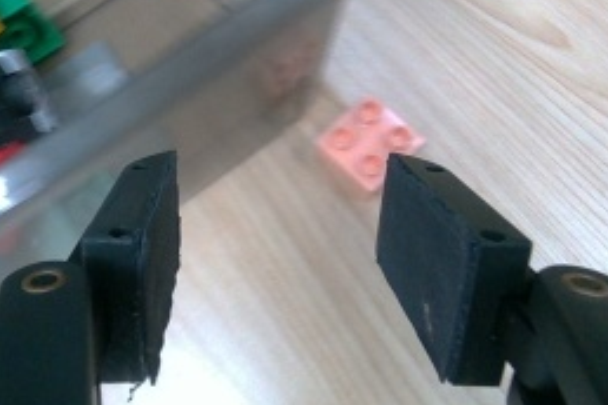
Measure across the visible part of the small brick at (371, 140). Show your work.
Real size ≈ 3.2 cm
Edges: (343, 169), (396, 115)
Apparent size = √((396 - 343)² + (169 - 115)²) = 76 px
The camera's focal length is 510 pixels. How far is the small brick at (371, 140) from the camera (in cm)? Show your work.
Distance = focal length · real size / apparent size = 510 · 3.2 / 76 = 21.5 cm
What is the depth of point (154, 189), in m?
0.09
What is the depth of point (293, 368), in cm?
20.9
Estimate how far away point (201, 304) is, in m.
0.22
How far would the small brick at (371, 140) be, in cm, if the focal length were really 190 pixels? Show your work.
Distance = focal length · real size / apparent size = 190 · 3.2 / 76 = 8.0 cm
